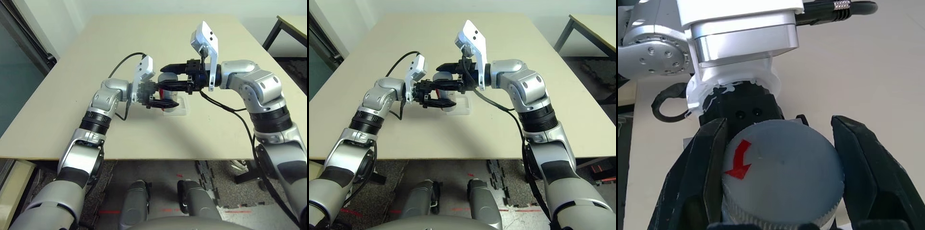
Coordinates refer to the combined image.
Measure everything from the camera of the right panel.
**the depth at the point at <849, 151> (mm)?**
103mm

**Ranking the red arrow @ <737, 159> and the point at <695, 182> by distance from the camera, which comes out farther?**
the red arrow @ <737, 159>

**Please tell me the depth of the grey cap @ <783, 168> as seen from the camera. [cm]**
10.2cm

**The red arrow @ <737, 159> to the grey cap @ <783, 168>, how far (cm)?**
1.8cm

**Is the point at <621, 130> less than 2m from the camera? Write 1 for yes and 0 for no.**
1

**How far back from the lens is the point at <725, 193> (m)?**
0.095m

